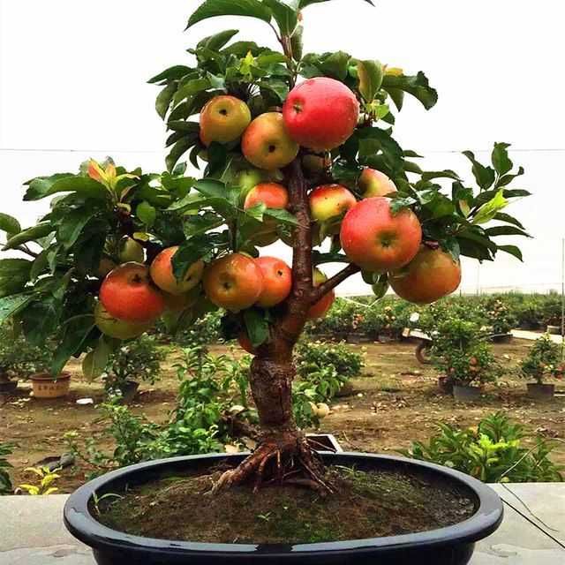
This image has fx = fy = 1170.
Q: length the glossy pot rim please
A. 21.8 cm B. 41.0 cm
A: B. 41.0 cm
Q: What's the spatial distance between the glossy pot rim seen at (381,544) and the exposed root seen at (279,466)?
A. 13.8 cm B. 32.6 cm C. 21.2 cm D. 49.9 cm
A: C. 21.2 cm
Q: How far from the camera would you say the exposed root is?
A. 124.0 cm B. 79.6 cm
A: A. 124.0 cm
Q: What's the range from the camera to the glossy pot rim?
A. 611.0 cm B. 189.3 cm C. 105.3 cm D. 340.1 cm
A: C. 105.3 cm
